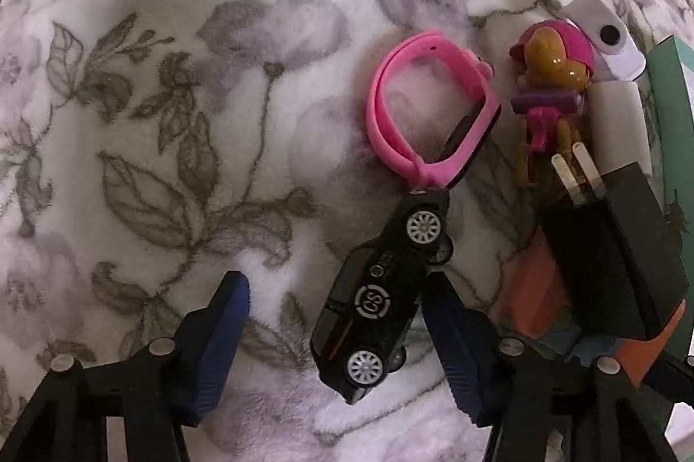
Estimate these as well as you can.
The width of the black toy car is 1.0 in.
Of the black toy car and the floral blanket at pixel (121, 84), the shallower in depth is the black toy car.
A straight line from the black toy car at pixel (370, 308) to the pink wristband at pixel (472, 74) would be 3.9 in long.
